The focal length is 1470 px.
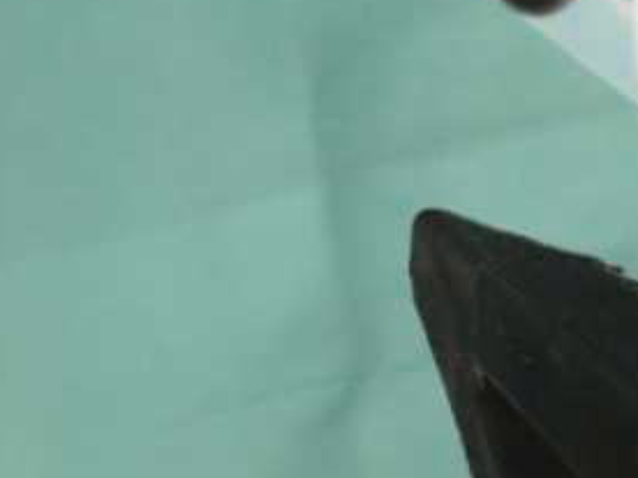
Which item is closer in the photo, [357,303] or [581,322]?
[581,322]

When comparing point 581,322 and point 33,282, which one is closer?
point 581,322

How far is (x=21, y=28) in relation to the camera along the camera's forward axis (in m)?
0.415

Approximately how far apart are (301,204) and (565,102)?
8.9 centimetres

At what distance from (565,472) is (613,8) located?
0.201 meters

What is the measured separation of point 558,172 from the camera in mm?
484

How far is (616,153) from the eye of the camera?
48.7 centimetres

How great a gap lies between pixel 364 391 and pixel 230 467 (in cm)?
5.2

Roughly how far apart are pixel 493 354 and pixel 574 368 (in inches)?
0.87

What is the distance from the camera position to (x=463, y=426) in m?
0.153

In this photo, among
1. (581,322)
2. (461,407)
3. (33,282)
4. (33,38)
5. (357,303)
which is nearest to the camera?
(581,322)

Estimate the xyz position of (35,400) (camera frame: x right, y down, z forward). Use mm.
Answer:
(-90, 52, 466)

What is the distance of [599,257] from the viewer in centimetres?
50.3

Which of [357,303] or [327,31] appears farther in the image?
[357,303]

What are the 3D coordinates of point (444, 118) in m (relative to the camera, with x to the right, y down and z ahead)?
(0.039, -0.038, 0.465)

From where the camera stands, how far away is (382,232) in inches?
18.72

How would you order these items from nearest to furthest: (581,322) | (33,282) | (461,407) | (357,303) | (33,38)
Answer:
(581,322)
(461,407)
(33,38)
(33,282)
(357,303)

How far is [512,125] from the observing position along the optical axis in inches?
18.61

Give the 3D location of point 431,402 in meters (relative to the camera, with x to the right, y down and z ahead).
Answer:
(0.037, 0.055, 0.508)

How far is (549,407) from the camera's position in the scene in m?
0.128

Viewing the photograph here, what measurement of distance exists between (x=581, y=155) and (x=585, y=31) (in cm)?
14.8

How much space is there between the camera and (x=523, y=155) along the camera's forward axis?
47.8cm

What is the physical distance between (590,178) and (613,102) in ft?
0.086
